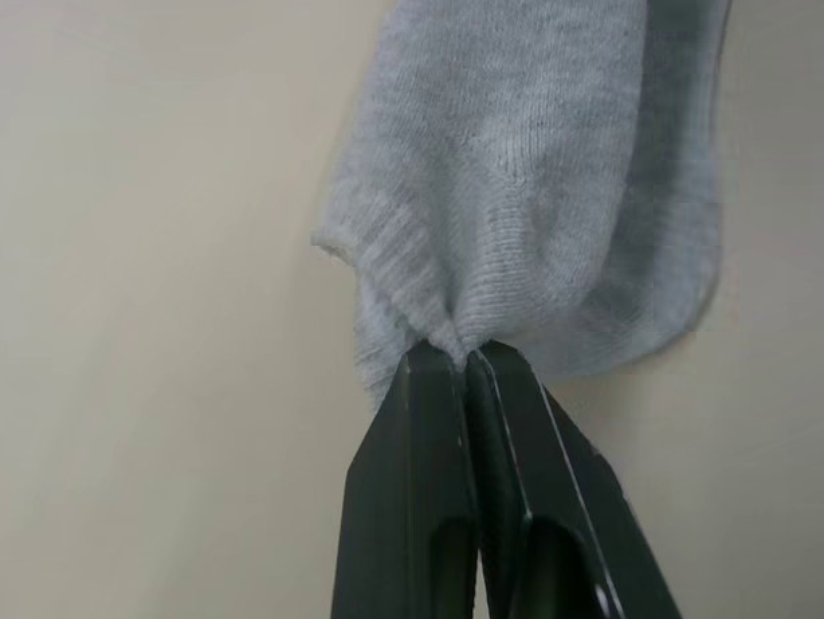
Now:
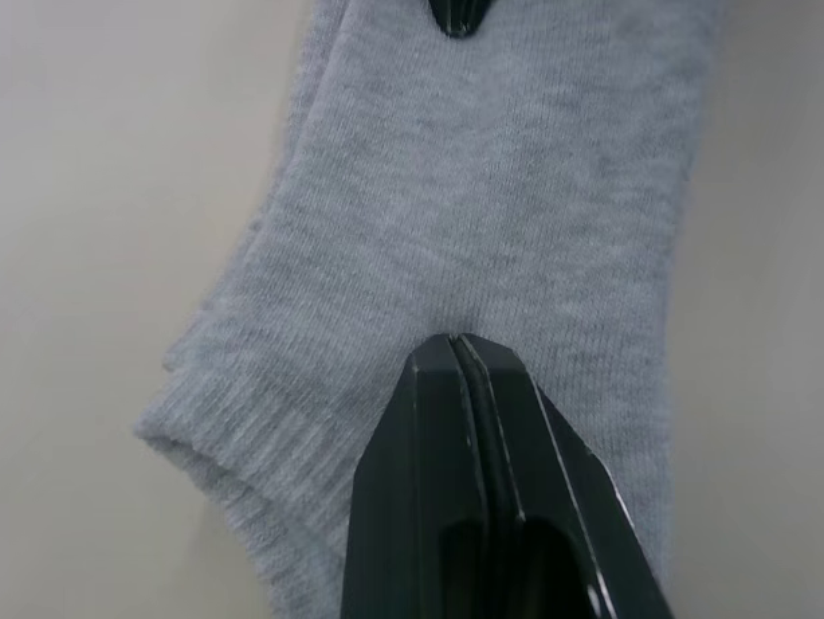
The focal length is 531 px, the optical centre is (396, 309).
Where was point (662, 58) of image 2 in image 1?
out of view
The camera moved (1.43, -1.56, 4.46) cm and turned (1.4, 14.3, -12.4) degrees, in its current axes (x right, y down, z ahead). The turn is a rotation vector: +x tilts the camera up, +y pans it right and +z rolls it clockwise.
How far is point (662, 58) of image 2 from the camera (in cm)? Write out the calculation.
Match in image 1: out of view, so can't triangulate
Depth ≈ 10.4 cm
